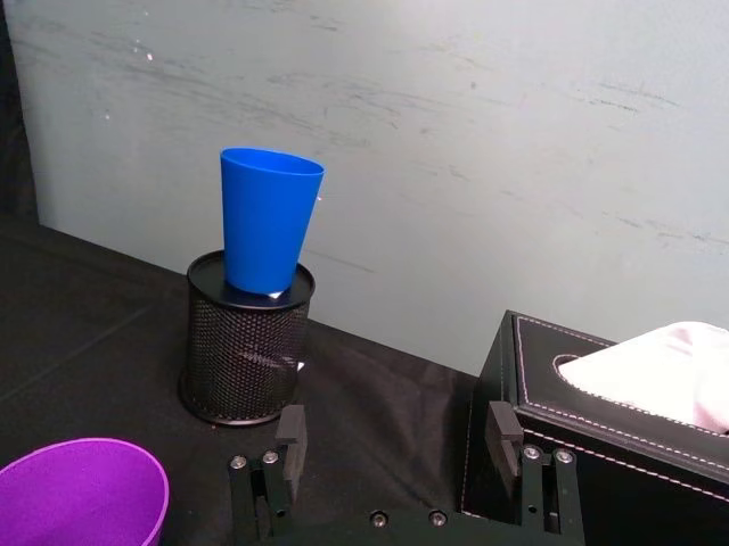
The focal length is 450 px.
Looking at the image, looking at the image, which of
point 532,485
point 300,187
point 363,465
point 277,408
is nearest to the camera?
point 532,485

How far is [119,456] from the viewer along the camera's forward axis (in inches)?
7.41

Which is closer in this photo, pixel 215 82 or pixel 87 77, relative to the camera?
pixel 215 82

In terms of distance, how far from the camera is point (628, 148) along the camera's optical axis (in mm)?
552

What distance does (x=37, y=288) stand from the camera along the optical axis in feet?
1.312

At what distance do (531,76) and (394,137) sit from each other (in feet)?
0.624

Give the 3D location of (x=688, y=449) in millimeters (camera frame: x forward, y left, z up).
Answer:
(242, -177, -96)

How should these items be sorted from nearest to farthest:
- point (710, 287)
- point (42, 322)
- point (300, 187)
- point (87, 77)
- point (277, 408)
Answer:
point (300, 187) < point (277, 408) < point (42, 322) < point (710, 287) < point (87, 77)

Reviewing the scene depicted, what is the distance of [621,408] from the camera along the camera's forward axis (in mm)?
264

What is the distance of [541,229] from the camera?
0.617m

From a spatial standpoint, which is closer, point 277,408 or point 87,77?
point 277,408

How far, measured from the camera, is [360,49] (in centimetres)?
60.7

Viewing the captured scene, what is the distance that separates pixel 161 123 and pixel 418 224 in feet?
1.518

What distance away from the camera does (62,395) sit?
296mm

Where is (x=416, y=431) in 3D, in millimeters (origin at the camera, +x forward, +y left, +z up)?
(342, -40, -121)

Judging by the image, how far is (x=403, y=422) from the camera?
34.8 centimetres

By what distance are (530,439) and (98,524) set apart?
0.697 ft

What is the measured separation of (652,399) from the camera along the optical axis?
0.274 metres

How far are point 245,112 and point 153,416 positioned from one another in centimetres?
52.5

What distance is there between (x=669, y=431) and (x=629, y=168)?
0.409 metres

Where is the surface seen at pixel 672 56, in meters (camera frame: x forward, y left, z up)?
(0.506, -0.352, 0.248)

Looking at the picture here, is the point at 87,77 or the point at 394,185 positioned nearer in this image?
the point at 394,185

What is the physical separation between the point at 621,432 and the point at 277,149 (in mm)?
600
